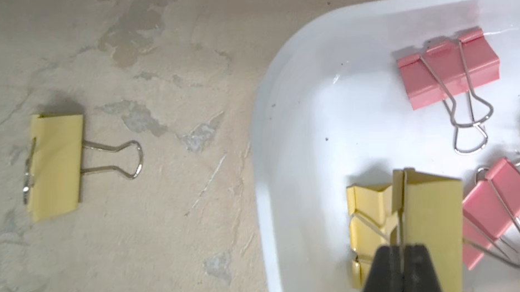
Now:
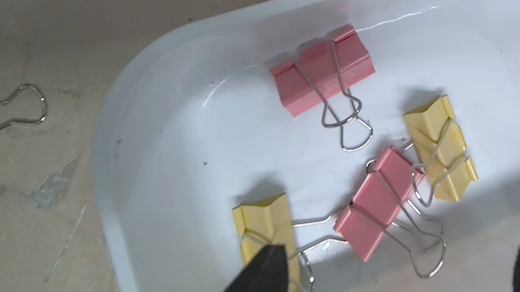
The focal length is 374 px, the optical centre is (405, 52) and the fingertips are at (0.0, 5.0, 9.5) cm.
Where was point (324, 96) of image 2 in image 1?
[445, 94]
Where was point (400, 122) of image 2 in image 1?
[517, 135]
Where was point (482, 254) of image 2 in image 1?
out of view
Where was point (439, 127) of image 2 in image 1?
out of view
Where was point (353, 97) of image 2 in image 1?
[484, 101]
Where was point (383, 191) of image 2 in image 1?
[494, 203]
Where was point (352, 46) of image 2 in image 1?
[480, 49]
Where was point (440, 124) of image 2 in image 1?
out of view
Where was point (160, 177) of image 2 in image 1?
[294, 145]
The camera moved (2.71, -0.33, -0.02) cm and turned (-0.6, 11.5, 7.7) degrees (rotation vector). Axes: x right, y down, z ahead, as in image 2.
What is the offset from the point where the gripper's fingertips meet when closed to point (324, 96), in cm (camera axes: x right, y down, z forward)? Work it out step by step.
Match in image 1: (445, 94)
Lens distortion: small
With the camera's turn undone = (445, 94) rotated by (0.6, -11.5, -7.7) degrees = (375, 89)
Disparity in x = 375 - 324 = 51 px
Pixels from centre = 375 - 405 = -30 px
Depth = (focal length * move right - pixels from centre * move ahead) / disparity = (374 * 2.71 - (-30) * (-0.02)) / 51 = (1013.54 - 0.6) / 51 = 1012.94 / 51 = 19.9 cm
Right of the camera = (x - centre x) * depth / focal length = (324 - 405) * 19.9 / 374 = -4.3 cm
Down from the camera = (y - centre y) * depth / focal length = (96 - 52) * 19.9 / 374 = 2.3 cm
From the fingertips = (right, down, depth) - fingertips = (-4.3, 2.3, 19.9) - (0.0, 5.0, 9.5) = (-4.3, -2.7, 10.4) cm
Would the fingertips close on that exact spot? no
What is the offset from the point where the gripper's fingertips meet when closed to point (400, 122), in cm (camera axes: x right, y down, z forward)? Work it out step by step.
Match in image 1: (517, 135)
Lens distortion: small
With the camera's turn undone = (517, 135) rotated by (0.6, -11.5, -7.7) degrees = (448, 117)
Disparity in x = 448 - 400 = 48 px
Pixels from centre = 448 - 405 = 43 px
Depth = (focal length * move right - pixels from centre * move ahead) / disparity = (374 * 2.71 - 43 * (-0.02)) / 48 = (1013.54 - (-0.86)) / 48 = 1014.4 / 48 = 21.1 cm
Right of the camera: about -0.3 cm
Down from the camera: about 3.7 cm
From the fingertips = (right, down, depth) - fingertips = (-0.3, 3.7, 21.1) - (0.0, 5.0, 9.5) = (-0.3, -1.3, 11.6) cm
Would the fingertips close on that exact spot? no
